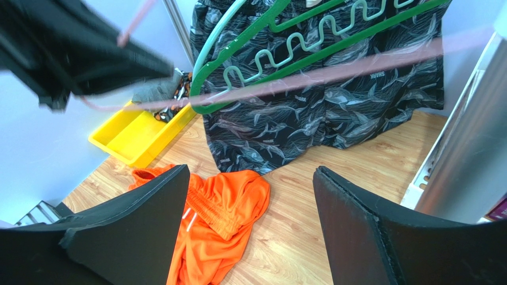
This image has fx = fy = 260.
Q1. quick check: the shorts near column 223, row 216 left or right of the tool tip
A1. left

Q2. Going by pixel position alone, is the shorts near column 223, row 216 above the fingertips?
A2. No.

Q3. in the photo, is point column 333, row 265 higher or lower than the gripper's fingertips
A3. Point column 333, row 265 is lower in the photo.

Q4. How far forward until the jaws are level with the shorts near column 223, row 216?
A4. 0.15 m or so.

